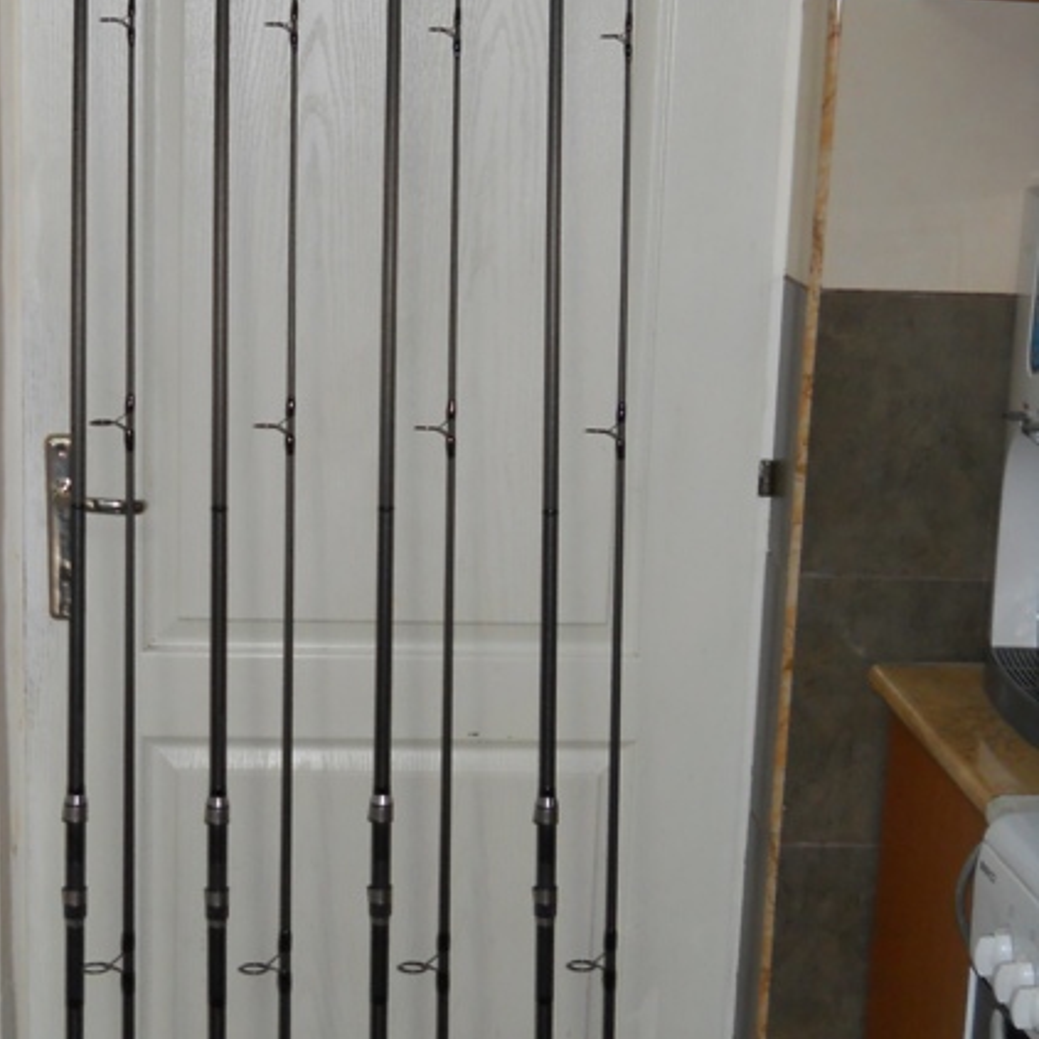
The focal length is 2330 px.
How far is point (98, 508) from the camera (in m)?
2.593
